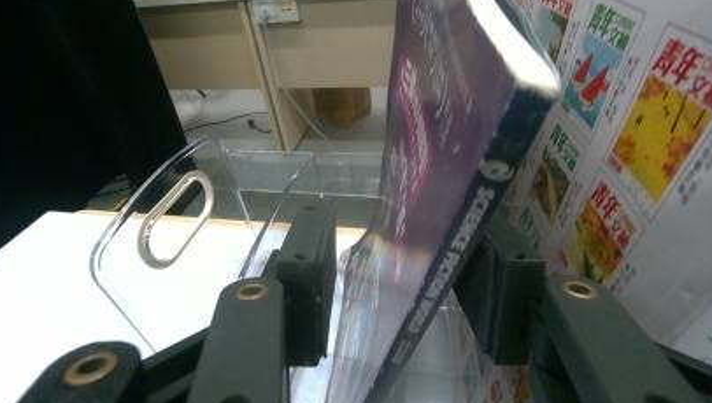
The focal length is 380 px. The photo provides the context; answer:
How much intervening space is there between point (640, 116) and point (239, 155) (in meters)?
0.28

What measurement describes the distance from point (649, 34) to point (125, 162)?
5.374 ft

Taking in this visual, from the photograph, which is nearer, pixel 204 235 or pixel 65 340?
pixel 65 340

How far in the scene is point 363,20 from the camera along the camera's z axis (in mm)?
1341

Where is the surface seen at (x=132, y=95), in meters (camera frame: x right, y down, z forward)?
(-0.753, -0.358, 1.285)

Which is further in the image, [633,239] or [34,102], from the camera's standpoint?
[34,102]

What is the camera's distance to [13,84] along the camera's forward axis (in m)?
1.14

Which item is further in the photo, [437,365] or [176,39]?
[176,39]

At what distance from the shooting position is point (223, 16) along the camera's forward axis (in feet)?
4.69

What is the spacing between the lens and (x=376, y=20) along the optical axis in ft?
4.37

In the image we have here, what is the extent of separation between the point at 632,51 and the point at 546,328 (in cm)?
7.0

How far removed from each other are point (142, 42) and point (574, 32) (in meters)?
1.36

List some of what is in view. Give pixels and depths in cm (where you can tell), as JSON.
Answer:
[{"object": "clear acrylic holder", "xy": [162, 228]}, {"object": "magazine", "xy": [637, 123], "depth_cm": 8.7}, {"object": "purple book", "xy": [435, 167]}]

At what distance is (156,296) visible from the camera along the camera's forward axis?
0.36m

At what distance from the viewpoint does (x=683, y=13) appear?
0.07 metres

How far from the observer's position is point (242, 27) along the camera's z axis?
1445 mm

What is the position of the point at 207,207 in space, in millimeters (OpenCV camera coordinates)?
(-115, 5, 297)

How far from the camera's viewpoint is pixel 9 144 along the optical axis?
1.15 m
